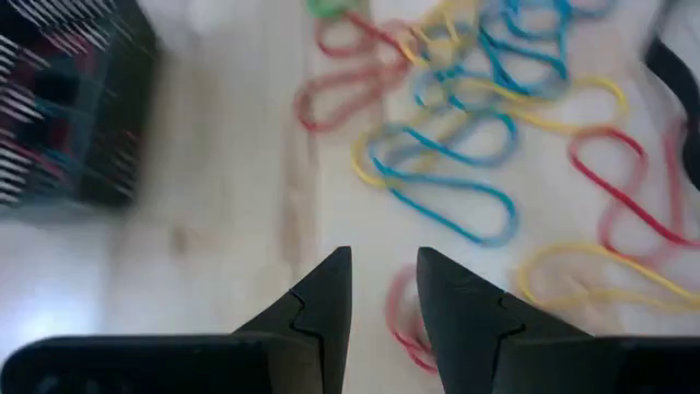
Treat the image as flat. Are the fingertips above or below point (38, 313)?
The fingertips appear above point (38, 313) in the image.
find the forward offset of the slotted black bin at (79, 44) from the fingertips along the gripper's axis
Looks like 17.5 centimeters.
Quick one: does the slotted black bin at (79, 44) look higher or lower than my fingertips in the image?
The slotted black bin at (79, 44) is higher in the image.
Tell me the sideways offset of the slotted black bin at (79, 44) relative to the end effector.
Should be 20.5 centimeters to the left.
